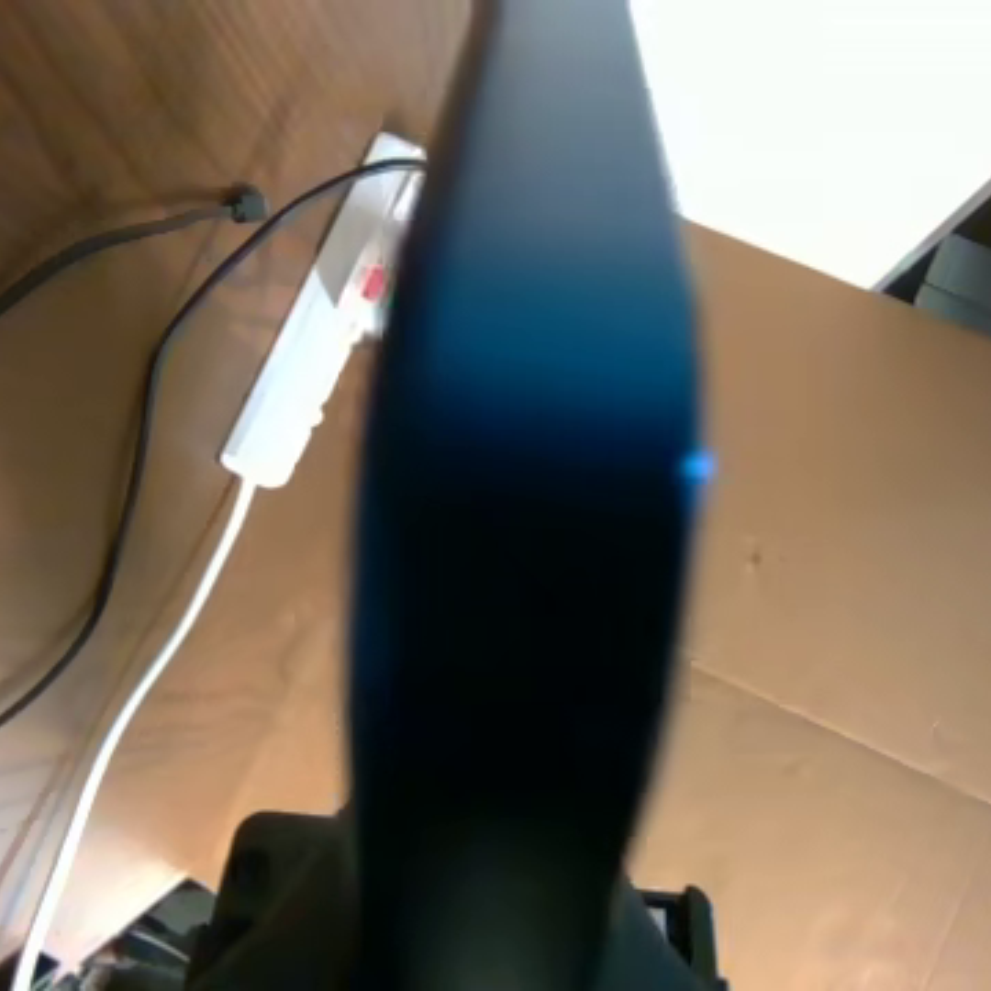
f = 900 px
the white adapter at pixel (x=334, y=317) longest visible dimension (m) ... 0.19
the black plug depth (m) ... 0.39
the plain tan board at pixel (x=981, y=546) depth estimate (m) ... 0.83
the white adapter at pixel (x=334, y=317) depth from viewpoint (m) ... 0.49
